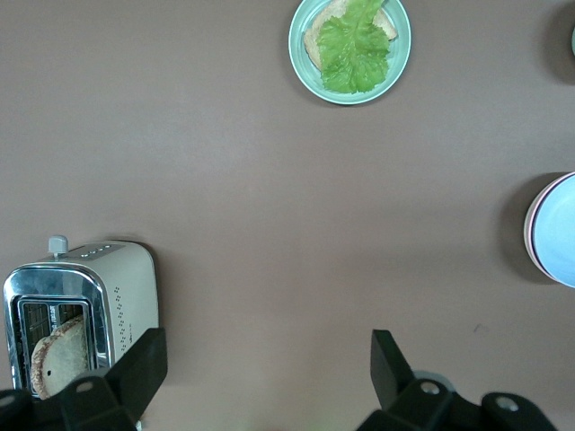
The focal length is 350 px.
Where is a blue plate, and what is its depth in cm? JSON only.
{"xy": [553, 222], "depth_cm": 59.3}
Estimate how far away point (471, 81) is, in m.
0.590
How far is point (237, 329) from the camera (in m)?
0.668
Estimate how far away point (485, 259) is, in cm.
63.0
